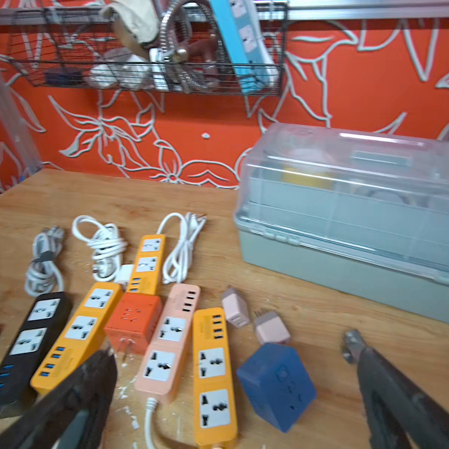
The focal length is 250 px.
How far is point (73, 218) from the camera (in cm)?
63.4
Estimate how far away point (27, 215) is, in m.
0.644
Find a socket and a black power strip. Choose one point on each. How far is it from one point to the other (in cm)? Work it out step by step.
Socket: pixel (170, 339), depth ≈ 36.3 cm
Black power strip: pixel (8, 398), depth ≈ 31.0 cm
Difference across the image ≈ 19.3 cm
Depth difference = 36.3 - 31.0 = 5.3 cm
Straight-line distance = √(difference across the image² + depth difference²) = √(19.3² + 5.3²) = 20.0 cm
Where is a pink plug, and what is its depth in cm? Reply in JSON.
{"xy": [232, 303], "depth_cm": 39.5}
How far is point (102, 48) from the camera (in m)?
0.593
